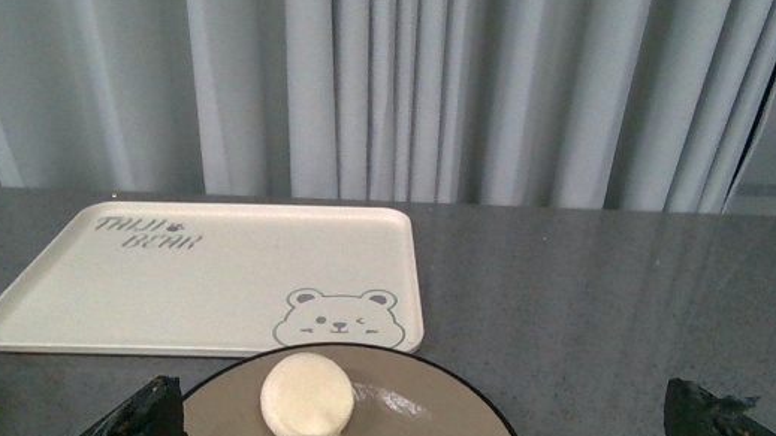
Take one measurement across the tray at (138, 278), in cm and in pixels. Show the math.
Real size ≈ 37.8 cm
Opposite edges: (19, 275), (417, 284)
Size in pixels = √((417 - 19)² + (284 - 275)²) = 398 px
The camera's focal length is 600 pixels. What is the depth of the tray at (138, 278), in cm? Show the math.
Depth = focal length × real size / size in pixels = 600 × 37.8 / 398 = 57.0 cm
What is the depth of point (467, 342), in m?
0.499
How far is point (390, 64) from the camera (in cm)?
64.9
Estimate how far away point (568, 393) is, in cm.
44.6
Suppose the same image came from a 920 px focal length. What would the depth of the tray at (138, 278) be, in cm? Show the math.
Depth = focal length × real size / size in pixels = 920 × 37.8 / 398 = 87.4 cm
